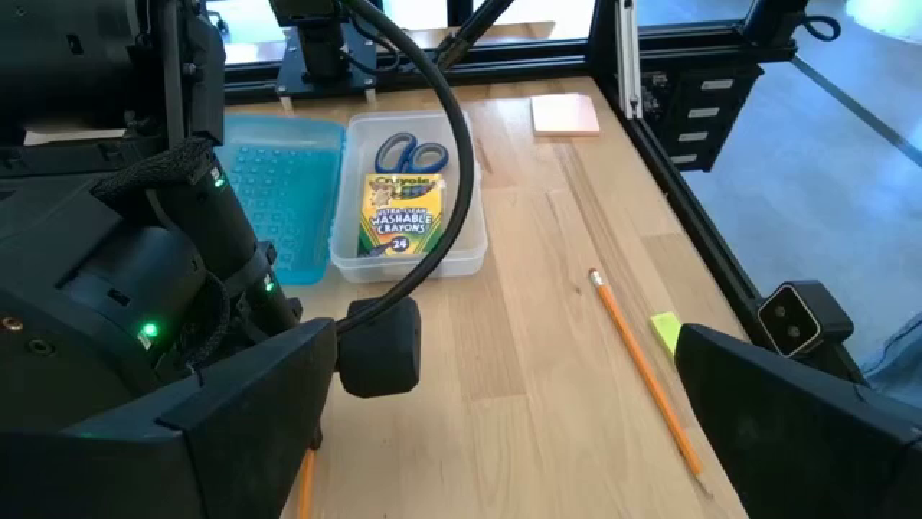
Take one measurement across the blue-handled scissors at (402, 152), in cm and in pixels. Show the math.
True size ≈ 7.6 cm
Edges: (378, 151), (447, 154)
Size in the image = √((447 − 378)² + (154 − 151)²) = 69 px
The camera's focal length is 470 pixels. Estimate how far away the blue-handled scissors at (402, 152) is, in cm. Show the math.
Distance = focal length × true size ÷ size in the image = 470 × 7.6 ÷ 69 = 51.8 cm
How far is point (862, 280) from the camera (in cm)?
141.5
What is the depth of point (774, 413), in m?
0.077
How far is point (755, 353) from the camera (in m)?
0.086
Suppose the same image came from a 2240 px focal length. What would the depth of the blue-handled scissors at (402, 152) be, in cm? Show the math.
Distance = focal length × true size ÷ size in the image = 2240 × 7.6 ÷ 69 = 246.7 cm
